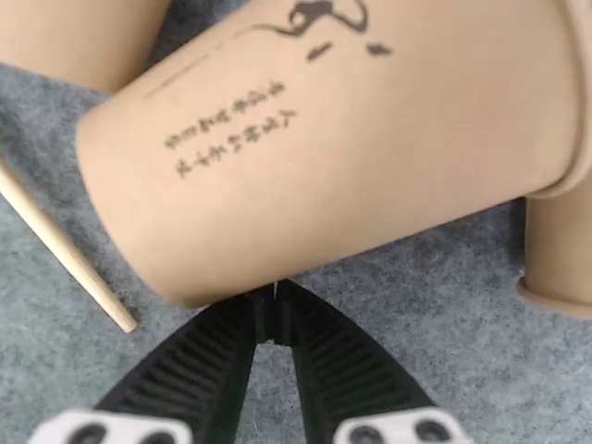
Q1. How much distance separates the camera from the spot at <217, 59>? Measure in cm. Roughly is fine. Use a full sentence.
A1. The spot at <217, 59> appears at a camera distance of 8 centimetres.

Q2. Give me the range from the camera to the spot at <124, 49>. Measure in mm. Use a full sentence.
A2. The estimated depth of the spot at <124, 49> from the camera is 98 millimetres.

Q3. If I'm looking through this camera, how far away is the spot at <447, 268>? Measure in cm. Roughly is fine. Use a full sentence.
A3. The z-distance from the camera to the spot at <447, 268> is 14 centimetres.

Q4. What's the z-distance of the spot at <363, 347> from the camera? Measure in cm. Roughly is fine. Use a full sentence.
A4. In this image, the depth of the spot at <363, 347> is roughly 10 centimetres.

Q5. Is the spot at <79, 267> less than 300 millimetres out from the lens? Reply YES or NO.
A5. YES

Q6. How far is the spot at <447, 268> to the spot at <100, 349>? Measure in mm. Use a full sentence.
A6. From the spot at <447, 268> to the spot at <100, 349> it is 115 millimetres.

